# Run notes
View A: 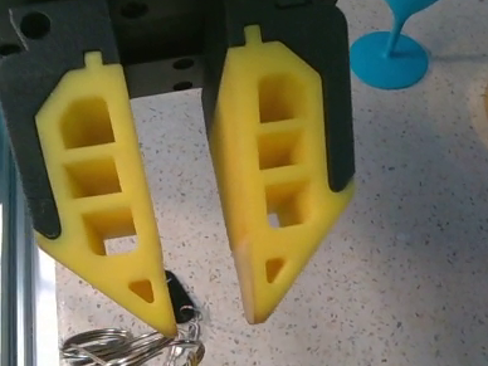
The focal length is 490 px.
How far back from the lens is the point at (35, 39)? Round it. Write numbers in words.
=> ten centimetres
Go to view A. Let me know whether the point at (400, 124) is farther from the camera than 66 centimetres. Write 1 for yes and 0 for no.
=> 0
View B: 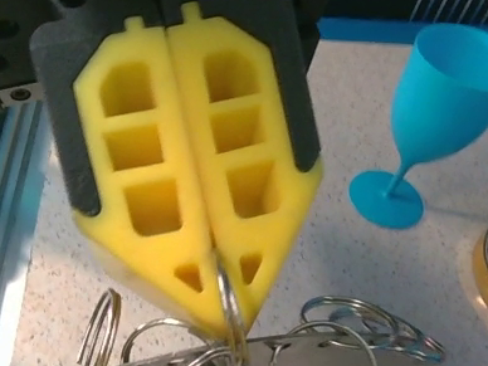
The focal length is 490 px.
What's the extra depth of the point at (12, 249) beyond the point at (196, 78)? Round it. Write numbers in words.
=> thirty-one centimetres
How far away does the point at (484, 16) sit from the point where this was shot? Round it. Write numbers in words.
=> seventy-nine centimetres
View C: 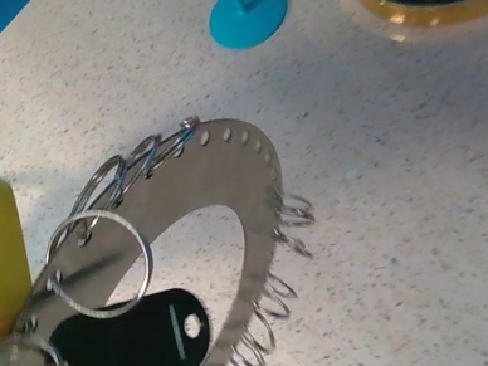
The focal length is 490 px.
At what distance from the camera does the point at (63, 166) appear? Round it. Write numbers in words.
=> forty-eight centimetres
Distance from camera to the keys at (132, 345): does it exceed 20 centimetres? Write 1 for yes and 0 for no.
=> 0
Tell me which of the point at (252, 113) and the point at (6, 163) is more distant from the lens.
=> the point at (6, 163)
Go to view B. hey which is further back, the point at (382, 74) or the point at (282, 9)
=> the point at (382, 74)
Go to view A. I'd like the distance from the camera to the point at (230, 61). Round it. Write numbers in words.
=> eleven centimetres
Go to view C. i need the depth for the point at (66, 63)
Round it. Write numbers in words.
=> fifty-three centimetres
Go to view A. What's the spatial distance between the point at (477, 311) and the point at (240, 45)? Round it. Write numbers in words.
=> thirty-four centimetres
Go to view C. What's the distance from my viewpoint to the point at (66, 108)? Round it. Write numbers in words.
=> fifty-one centimetres
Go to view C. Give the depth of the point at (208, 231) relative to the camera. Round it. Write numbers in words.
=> forty centimetres
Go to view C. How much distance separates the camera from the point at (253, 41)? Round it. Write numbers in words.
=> forty-five centimetres
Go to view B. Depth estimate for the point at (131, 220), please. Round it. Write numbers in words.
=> ten centimetres
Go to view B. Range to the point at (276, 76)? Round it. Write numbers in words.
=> ten centimetres
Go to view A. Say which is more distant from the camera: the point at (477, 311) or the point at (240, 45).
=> the point at (477, 311)
